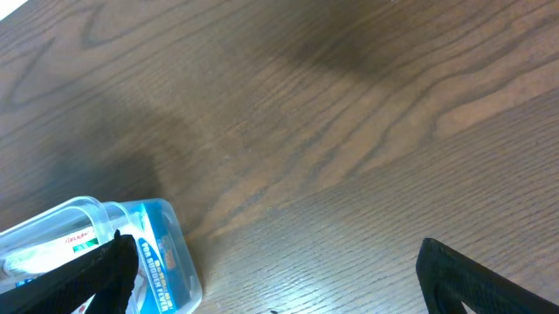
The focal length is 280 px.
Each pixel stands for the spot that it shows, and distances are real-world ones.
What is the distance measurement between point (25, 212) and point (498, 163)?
48.4 cm

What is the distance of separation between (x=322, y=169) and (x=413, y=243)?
0.096m

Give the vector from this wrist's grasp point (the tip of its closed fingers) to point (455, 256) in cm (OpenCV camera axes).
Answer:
(5.0, -0.7, -1.7)

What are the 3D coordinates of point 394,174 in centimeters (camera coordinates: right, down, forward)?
(9.8, 1.5, 23.6)

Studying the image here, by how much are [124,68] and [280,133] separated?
188 millimetres

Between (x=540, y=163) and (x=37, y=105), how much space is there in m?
0.498

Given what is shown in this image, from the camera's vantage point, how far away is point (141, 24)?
299 mm

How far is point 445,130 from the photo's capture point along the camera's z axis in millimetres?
228

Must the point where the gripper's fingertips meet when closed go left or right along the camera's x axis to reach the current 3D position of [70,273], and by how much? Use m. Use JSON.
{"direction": "left", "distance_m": 0.049}

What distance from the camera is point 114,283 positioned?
0.274 feet

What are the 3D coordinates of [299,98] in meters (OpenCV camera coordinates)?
(0.020, -0.052, 0.257)

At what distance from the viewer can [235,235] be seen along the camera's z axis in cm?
26.8

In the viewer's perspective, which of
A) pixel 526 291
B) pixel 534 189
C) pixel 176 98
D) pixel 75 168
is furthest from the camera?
pixel 75 168

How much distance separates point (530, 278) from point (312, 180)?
0.180m

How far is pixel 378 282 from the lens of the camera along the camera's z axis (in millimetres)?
237

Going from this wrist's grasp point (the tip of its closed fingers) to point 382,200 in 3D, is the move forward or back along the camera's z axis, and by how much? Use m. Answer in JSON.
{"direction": "forward", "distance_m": 0.144}

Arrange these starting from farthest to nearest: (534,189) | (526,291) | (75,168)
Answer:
(75,168) → (534,189) → (526,291)

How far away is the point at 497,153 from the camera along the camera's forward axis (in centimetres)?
21.9

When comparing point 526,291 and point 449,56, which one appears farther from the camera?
point 449,56

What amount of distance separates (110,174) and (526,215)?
0.381 meters

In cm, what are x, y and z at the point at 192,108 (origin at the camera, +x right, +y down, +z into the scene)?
(-8.4, -4.7, 28.2)

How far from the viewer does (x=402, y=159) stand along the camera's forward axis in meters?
0.235

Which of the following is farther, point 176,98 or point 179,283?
point 176,98

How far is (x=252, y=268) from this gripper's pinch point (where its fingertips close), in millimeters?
184

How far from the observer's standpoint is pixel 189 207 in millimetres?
280

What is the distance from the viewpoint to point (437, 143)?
23.0 cm

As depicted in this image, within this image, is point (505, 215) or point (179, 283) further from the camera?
point (179, 283)
